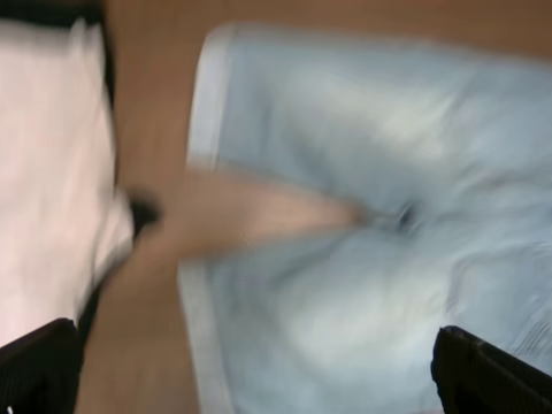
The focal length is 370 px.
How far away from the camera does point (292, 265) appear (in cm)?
45.0

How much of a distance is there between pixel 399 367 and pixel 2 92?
56.5 centimetres

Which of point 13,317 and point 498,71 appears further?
point 498,71

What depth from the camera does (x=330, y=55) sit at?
18.60 inches

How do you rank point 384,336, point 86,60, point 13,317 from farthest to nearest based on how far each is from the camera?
point 384,336 > point 86,60 > point 13,317

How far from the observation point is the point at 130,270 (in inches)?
17.08

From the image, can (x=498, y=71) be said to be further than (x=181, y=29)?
Yes

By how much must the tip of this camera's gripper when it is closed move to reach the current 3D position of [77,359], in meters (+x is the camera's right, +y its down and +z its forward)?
(-0.048, 0.007, 0.003)

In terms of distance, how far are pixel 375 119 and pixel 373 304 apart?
0.746 feet

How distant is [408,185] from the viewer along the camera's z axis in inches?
18.47

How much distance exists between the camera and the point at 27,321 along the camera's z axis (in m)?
0.377

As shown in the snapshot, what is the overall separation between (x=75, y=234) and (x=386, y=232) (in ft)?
1.175

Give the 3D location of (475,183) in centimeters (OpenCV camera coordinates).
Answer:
(24.8, -2.9, 47.6)

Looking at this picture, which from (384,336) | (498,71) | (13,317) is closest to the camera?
(13,317)

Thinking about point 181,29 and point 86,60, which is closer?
point 86,60

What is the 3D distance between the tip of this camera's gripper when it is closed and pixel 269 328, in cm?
36.5

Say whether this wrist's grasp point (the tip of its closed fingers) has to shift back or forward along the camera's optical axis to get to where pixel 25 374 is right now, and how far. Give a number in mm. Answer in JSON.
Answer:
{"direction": "back", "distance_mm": 24}

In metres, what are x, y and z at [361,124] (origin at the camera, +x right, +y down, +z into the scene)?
(0.106, -0.102, 0.469)

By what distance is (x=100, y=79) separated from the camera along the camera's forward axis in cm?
40.9

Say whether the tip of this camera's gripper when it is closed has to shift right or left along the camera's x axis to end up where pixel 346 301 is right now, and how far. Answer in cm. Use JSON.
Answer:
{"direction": "right", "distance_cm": 9.0}

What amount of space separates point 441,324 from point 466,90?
295 mm

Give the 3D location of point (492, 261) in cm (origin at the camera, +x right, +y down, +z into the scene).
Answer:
(26.7, 6.8, 47.1)

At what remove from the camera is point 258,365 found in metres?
0.439

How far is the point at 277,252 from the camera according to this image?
0.450m

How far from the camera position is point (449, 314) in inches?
18.18

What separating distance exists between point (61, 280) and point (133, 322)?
0.096m

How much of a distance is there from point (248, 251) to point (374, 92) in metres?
0.252
